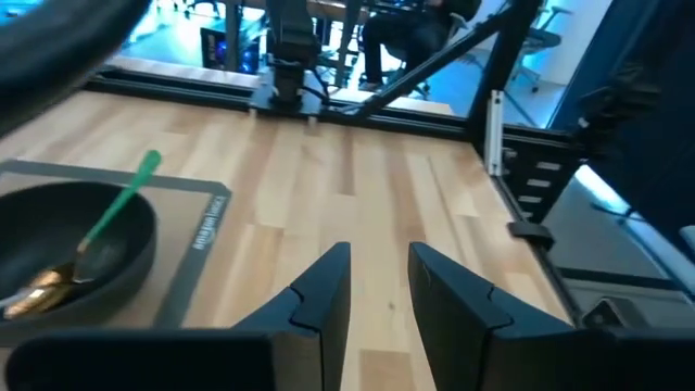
Input: Is the green-handled utensil @ <121, 204> within a radius of 0.1 m around the gripper fingertips?
Output: no
